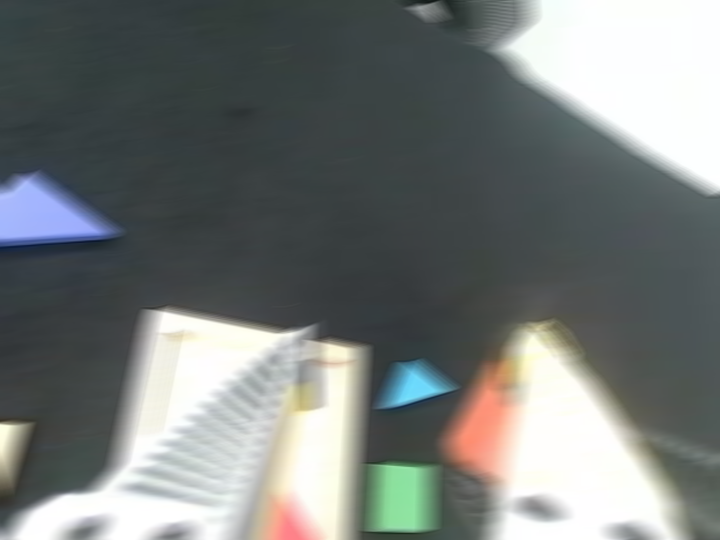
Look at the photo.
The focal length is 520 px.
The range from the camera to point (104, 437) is 9.7 inches.
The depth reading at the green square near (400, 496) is 12.1 inches.
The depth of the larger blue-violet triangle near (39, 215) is 10.2 inches.
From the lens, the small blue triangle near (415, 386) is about 13.4 inches away.
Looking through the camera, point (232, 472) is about 3.3 inches away.
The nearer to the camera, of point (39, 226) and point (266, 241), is point (39, 226).
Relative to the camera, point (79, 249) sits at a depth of 10.6 inches.
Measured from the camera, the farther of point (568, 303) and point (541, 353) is point (568, 303).
